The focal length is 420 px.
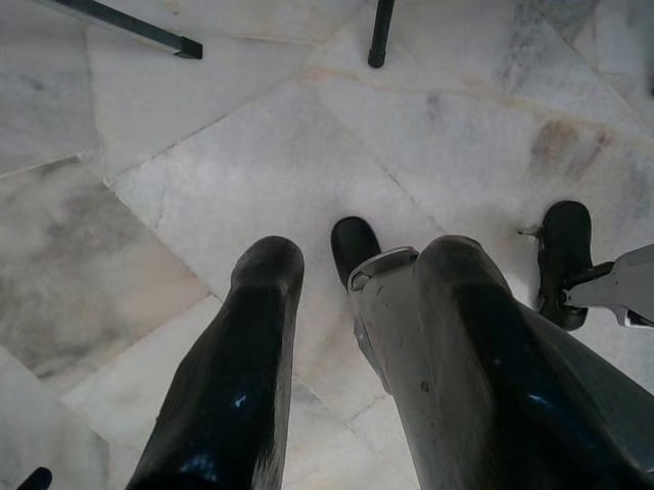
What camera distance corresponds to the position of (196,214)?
60.4 centimetres

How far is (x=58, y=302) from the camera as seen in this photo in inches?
24.14

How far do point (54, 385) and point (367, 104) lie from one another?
24.85 inches

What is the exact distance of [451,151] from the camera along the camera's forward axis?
1.970 feet

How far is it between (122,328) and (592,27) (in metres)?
0.807

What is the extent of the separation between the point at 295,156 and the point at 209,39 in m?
0.200

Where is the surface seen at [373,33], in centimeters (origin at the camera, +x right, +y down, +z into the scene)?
(5.1, -27.4, 53.4)

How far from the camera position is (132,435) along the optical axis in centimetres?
63.7

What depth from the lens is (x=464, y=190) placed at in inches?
23.92

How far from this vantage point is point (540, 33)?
22.96 inches

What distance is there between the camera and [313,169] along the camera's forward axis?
600mm

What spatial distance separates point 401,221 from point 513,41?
0.297m

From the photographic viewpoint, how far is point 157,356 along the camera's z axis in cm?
62.5

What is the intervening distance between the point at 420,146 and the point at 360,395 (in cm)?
38.5

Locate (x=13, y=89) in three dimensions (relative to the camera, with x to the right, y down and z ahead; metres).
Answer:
(-0.450, -0.219, 0.578)

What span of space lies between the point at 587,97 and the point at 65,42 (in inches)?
29.07

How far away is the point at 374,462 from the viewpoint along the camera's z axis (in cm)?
65.2

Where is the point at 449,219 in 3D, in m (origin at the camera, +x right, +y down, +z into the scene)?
(0.169, -0.036, 0.613)
